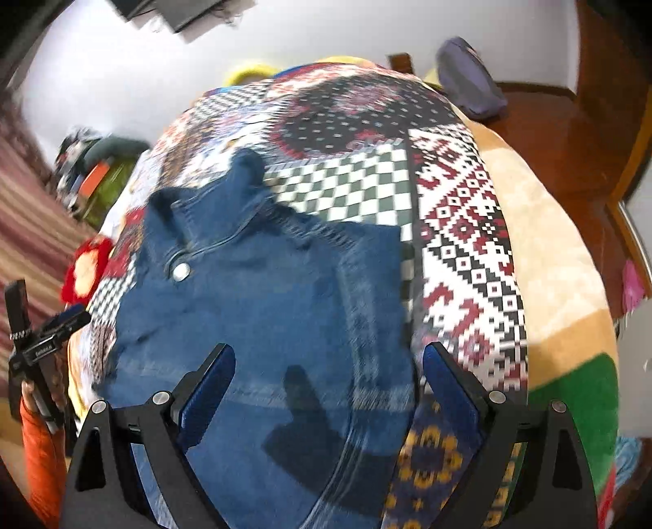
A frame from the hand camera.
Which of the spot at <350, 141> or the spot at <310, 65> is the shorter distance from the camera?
Pretty sure it's the spot at <350, 141>.
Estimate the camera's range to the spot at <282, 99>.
About 36.2 centimeters.
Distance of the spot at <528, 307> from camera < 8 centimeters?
No
